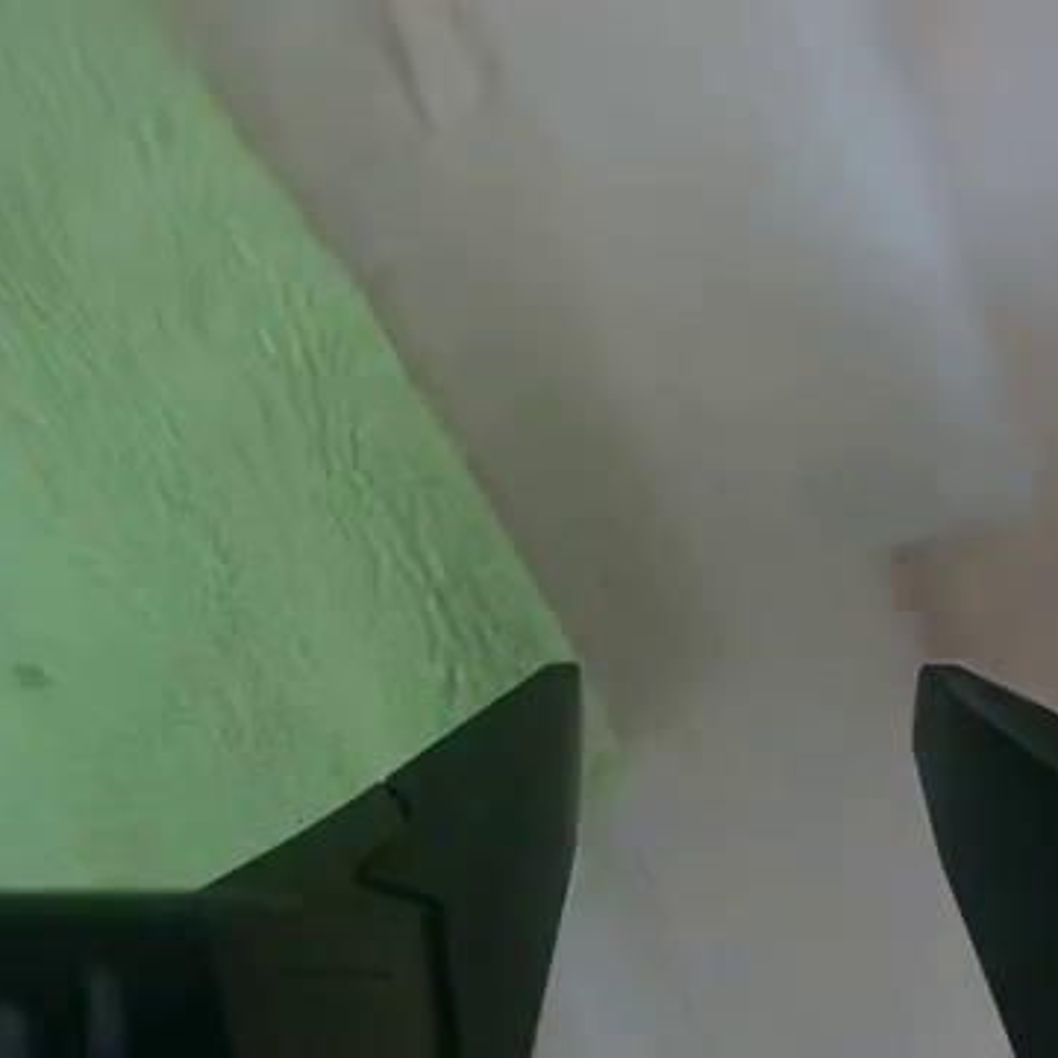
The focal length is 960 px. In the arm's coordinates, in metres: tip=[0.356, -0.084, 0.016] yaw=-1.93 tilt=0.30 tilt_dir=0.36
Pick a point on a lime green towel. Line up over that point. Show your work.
Lime green towel: pixel (121, 586)
Going straight down, the gripper lands at: (771, 642)
Error right in the image ≈ -0.104 m
Error up in the image ≈ 0.005 m
Image right, in the arm's axes = (cos(yaw), sin(yaw)) = (cos(-1.93), sin(-1.93)) = (-0.352, -0.936)
Image up, in the arm's axes = (-sin(yaw), cos(yaw)) = (0.936, -0.352)
Move = error right × image right + error up × image up = -0.104 × (-0.352, -0.936) + 0.005 × (0.936, -0.352) = (0.041, 0.096) m
New position = tip + move = (0.356, -0.084) + (0.041, 0.096) = (0.397, 0.012) m
Length of the move = √(0.041² + 0.096²) = 0.104 m
Lined up before the move (within 0.02 m)? 0.104 ≥ 0.02, so no
